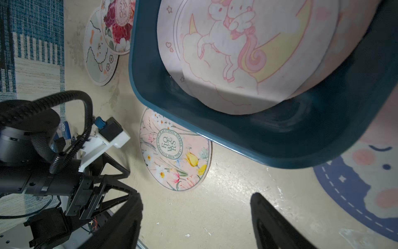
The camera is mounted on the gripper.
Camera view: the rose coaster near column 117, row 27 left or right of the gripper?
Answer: left
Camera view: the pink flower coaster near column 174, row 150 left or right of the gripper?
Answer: left
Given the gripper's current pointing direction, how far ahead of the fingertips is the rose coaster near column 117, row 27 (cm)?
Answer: 31.6 cm
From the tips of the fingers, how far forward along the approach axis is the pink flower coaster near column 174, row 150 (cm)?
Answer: 15.8 cm
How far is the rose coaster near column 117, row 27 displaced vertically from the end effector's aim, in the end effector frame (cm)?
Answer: 12.8 cm up
